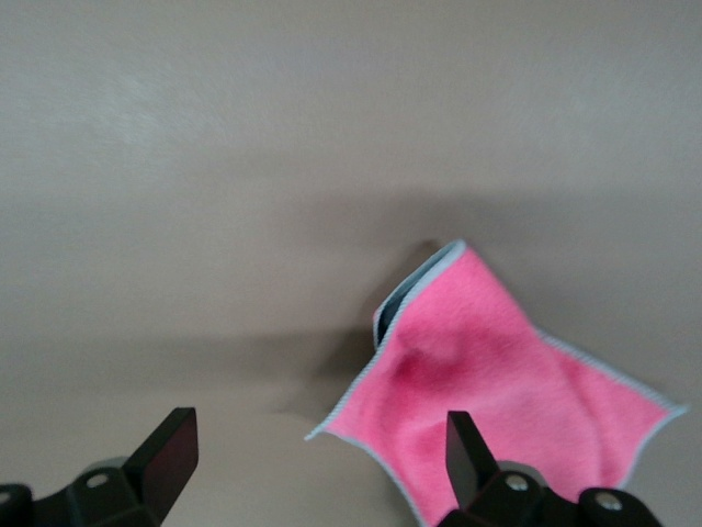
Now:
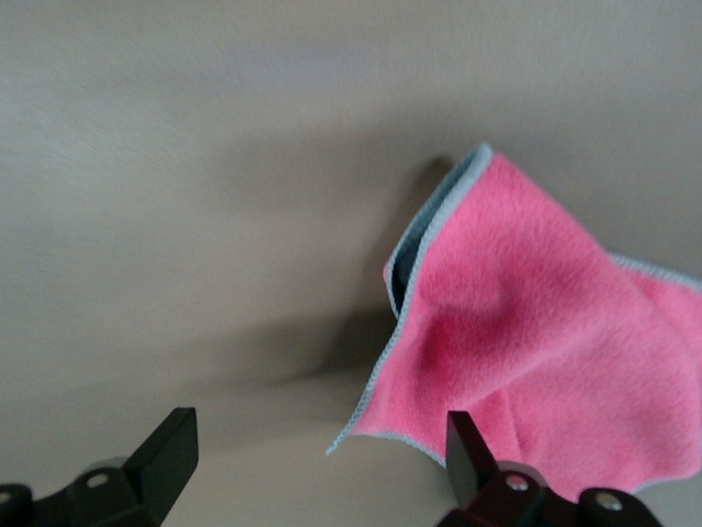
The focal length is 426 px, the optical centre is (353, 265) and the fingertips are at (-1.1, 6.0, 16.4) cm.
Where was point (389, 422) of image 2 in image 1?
[356, 430]
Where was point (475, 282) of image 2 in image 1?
[438, 336]
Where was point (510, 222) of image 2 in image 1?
[470, 298]
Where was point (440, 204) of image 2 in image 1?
[422, 276]
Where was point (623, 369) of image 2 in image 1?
[541, 426]
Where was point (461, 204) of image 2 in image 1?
[436, 279]
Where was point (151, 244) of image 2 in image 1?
[213, 260]
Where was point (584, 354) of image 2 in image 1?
[512, 408]
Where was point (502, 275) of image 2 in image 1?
[459, 334]
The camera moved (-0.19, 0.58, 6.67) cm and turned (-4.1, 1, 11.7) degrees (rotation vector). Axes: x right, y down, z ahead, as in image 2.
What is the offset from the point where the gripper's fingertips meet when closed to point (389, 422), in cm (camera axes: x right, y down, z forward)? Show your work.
In image 1: (356, 430)
Lens distortion: small
Corrected for the turn = (356, 430) rotated by (4.1, -1, -11.7) degrees = (378, 393)
Shift in y = 393 - 422 = -29 px
Pixels from centre = 393 - 265 = 128 px
Depth = (focal length * move down - pixels from centre * move ahead) / shift = (426 * 0.58 - 128 * 6.67) / (-29) = (247.08 - 853.76) / (-29) = -606.68 / (-29) = 20.9 cm
Right of the camera = (x - centre x) * depth / focal length = (389 - 353) * 20.9 / 426 = 1.8 cm
Down from the camera = (y - centre y) * depth / focal length = (422 - 265) * 20.9 / 426 = 7.7 cm
Offset = (right, down, depth) - fingertips = (1.8, 7.7, 20.9) - (-1.1, 6.0, 16.4) = (2.9, 1.7, 4.5) cm
Would closing now pinch that exact spot? no
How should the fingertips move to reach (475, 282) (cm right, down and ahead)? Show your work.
In image 1: (438, 336)
Lens distortion: small
Corrected for the turn = (438, 336) rotated by (4.1, -1, -11.7) degrees = (439, 287)
Shift in x = 439 - 475 = -36 px
Pixels from centre = 439 - 353 = 86 px
Depth = (focal length * move right - pixels from centre * move ahead) / shift = (426 * (-0.19) - 86 * 6.67) / (-36) = (-80.94 - 573.62) / (-36) = -654.56 / (-36) = 18.2 cm
Right of the camera = (x - centre x) * depth / focal length = (475 - 353) * 18.2 / 426 = 5.2 cm
Down from the camera = (y - centre y) * depth / focal length = (282 - 265) * 18.2 / 426 = 0.7 cm
Offset = (right, down, depth) - fingertips = (5.2, 0.7, 18.2) - (-1.1, 6.0, 16.4) = (6.3, -5.3, 1.8) cm
Would closing now pinch that exact spot? no
